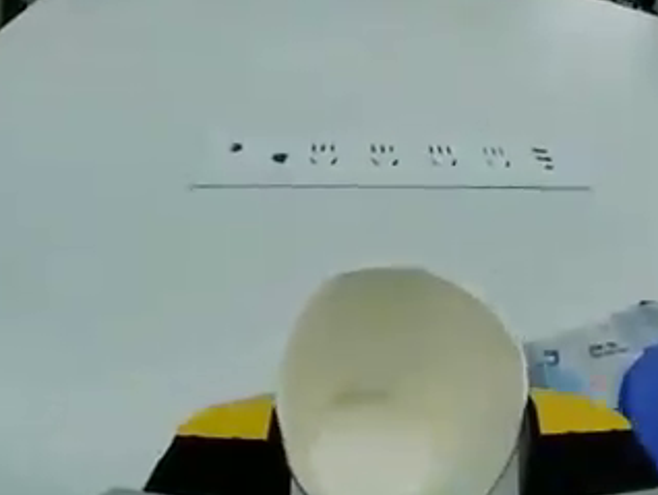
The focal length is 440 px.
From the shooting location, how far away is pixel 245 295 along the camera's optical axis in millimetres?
223

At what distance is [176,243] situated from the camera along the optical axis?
0.799 feet

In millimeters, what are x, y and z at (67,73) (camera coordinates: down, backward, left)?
(-171, -378, 288)

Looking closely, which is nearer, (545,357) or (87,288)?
(545,357)

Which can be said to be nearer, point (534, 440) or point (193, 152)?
point (534, 440)

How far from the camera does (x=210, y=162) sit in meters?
0.288

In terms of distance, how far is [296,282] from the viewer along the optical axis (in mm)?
228

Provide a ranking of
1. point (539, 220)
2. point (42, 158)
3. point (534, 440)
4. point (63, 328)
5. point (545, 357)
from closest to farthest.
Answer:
1. point (534, 440)
2. point (545, 357)
3. point (63, 328)
4. point (539, 220)
5. point (42, 158)

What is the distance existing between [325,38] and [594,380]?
1.306 feet

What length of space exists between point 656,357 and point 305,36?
0.424m

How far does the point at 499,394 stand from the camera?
0.098 m

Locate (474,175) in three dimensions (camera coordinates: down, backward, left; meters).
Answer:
(-0.050, -0.286, -0.100)

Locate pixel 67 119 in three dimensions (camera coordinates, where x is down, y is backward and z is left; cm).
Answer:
(-10.3, -32.4, 23.7)

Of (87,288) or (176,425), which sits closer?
(176,425)

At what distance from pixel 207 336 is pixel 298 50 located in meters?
0.304

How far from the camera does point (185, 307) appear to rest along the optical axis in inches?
8.55

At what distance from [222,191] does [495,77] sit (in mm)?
286

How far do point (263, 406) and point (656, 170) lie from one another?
1.229ft

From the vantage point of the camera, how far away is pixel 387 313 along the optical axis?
0.370 ft

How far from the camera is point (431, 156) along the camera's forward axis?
29.8cm

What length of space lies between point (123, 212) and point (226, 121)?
11.0 cm

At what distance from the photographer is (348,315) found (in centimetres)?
11.2

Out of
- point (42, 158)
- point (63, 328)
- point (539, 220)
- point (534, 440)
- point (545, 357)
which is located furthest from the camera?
point (42, 158)
